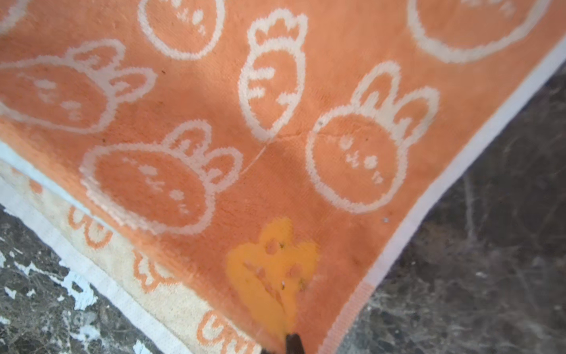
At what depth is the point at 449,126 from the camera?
0.12m

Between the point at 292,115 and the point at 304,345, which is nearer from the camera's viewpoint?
the point at 304,345

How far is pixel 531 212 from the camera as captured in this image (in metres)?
0.13

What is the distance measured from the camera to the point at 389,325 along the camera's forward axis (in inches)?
5.63

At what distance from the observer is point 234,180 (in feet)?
0.40

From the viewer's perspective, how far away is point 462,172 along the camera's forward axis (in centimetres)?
13.3

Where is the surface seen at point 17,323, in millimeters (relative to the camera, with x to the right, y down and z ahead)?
(-204, 105, 195)

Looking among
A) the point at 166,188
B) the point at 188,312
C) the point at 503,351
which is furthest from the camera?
the point at 188,312

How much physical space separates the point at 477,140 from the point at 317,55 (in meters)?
0.08

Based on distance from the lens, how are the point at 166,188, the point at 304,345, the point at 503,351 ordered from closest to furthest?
the point at 304,345
the point at 166,188
the point at 503,351

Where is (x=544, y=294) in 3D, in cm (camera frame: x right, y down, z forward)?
(12.9, 5.4, 12.9)

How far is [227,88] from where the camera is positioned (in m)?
0.14

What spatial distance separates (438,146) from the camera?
0.400 feet

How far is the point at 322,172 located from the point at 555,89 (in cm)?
11.2

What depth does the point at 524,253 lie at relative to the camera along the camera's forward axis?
130 mm

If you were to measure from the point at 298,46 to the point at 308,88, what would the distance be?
0.02m

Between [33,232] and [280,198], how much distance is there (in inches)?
7.56

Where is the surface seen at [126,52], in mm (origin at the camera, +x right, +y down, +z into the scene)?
(-80, -58, 140)

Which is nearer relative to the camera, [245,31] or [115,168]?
[115,168]

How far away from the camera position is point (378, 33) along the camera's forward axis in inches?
4.91

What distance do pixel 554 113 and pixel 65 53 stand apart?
0.759 ft

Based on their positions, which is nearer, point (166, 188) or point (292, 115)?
point (166, 188)

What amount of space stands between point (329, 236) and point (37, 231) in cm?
20.9
